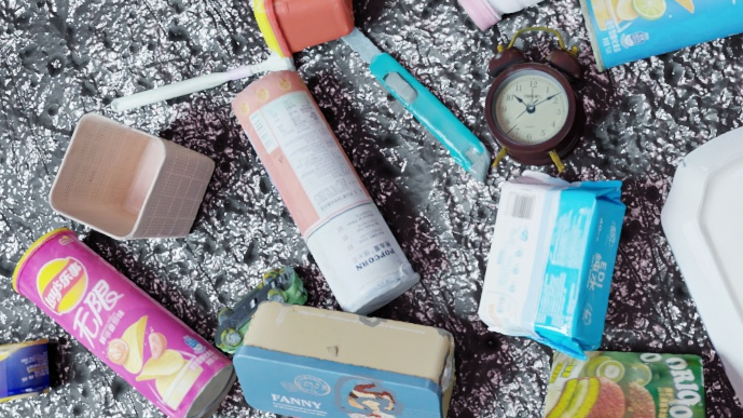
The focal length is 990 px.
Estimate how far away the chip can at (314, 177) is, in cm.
85.0
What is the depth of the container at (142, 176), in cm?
87.5
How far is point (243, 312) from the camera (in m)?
0.84
